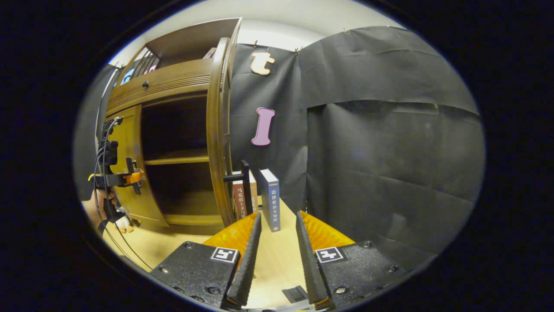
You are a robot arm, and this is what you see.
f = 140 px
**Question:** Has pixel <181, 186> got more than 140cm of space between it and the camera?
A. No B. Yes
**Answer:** A

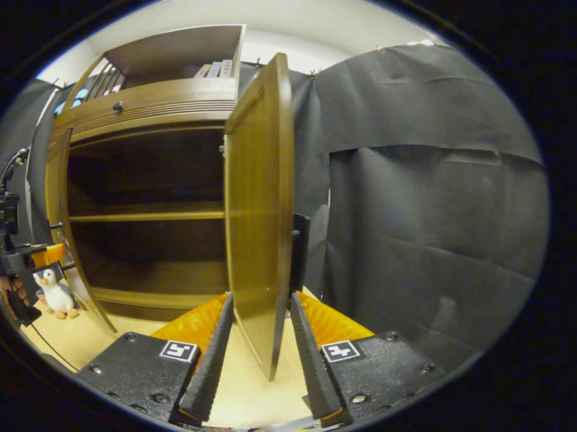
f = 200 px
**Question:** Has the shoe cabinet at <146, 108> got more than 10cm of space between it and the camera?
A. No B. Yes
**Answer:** B

